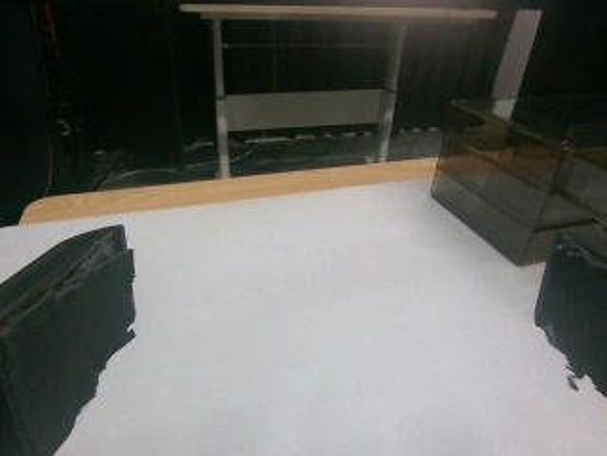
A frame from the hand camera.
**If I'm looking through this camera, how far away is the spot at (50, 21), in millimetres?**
1630 millimetres

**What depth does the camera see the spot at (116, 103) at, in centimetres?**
170.7 centimetres

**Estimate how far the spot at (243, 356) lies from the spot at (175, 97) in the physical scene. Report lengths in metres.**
1.478 metres

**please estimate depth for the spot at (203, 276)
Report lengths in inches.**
12.3 inches

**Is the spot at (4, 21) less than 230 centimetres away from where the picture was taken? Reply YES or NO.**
YES

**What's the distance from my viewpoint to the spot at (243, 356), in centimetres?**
25.0 centimetres

